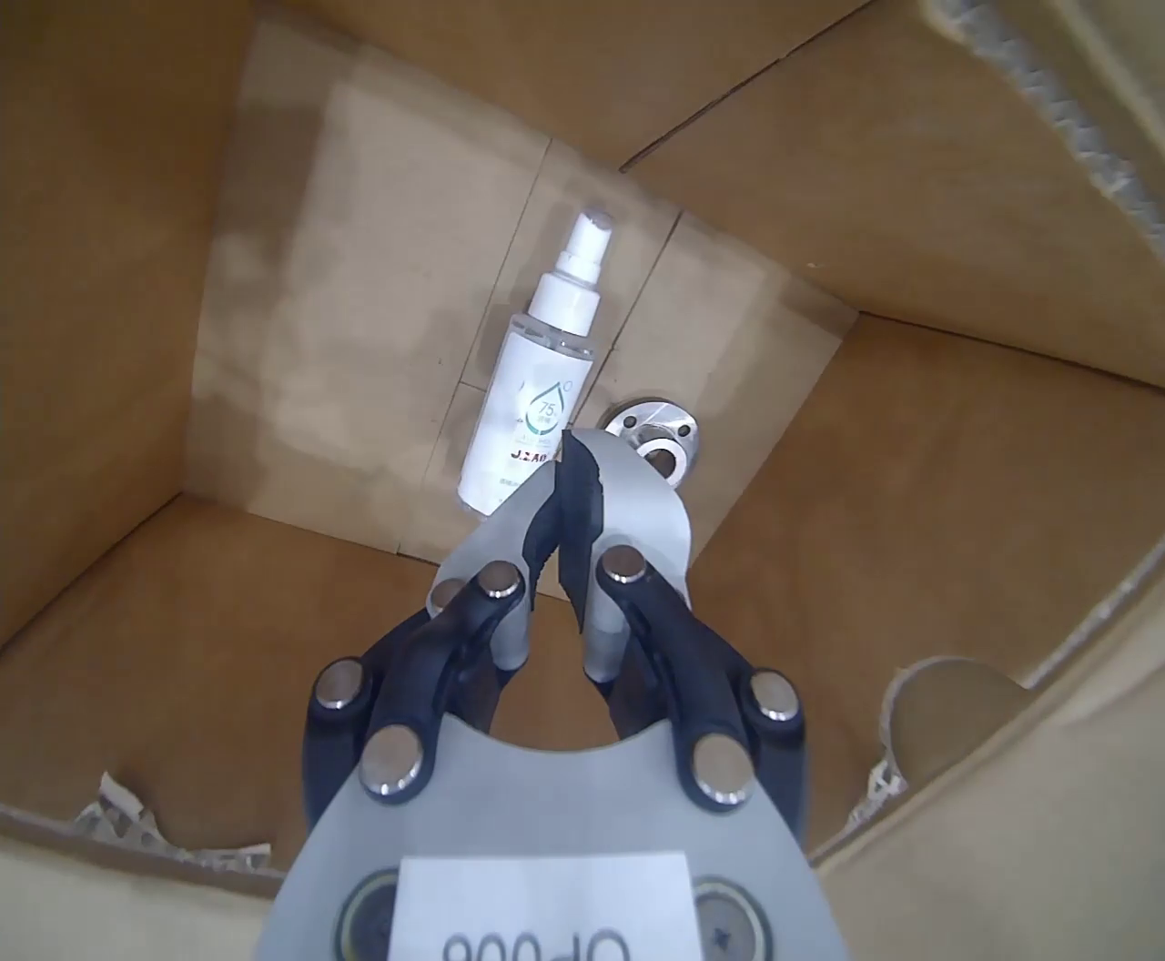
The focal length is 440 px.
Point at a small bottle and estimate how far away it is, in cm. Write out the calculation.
Position in the image: (548, 355)
Opposite edges: (501, 349), (585, 378)
Size in pixels = sqrt((585 - 501)**2 + (378 - 349)**2) = 89 px
Actual size ~ 3.6 cm
Distance from the camera = focal length * actual size / size in pixels = 440 * 3.6 / 89 = 17.8 cm
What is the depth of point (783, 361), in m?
0.217
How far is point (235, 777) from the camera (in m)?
0.136
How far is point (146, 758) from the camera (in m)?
0.129
